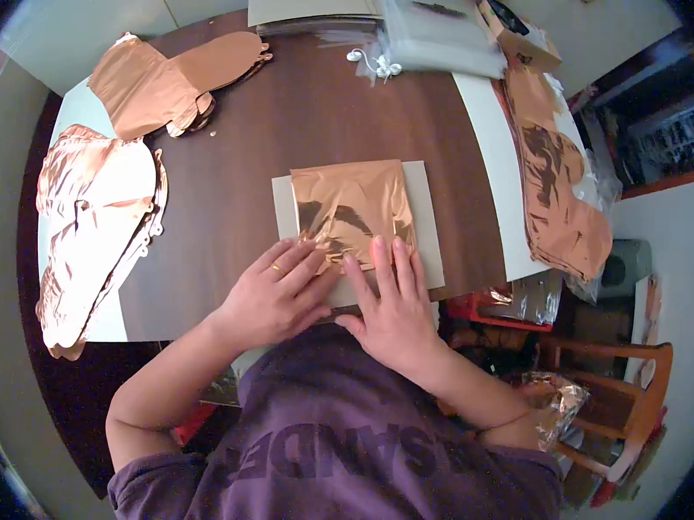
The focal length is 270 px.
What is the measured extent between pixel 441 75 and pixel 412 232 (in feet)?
0.910

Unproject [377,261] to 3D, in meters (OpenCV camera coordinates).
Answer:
(0.035, 0.002, 0.299)

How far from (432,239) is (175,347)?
12.69 inches

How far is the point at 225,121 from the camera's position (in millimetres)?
301

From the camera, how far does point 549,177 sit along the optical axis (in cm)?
34.5

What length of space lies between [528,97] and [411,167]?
12.71 inches

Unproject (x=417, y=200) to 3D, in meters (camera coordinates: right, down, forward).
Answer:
(0.087, -0.073, 0.315)

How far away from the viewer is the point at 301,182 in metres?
0.294

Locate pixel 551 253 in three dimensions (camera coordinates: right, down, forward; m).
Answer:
(0.337, -0.009, 0.342)

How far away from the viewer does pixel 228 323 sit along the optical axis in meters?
0.236

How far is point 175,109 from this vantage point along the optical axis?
0.276 meters

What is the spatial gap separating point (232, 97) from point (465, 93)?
35.9 centimetres

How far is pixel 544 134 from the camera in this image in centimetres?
34.7

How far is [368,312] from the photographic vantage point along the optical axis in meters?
0.284

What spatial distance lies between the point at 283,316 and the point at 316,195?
14.0cm

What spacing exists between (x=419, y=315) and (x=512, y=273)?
0.184 m

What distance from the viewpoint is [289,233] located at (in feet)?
0.986

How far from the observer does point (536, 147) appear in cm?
34.6
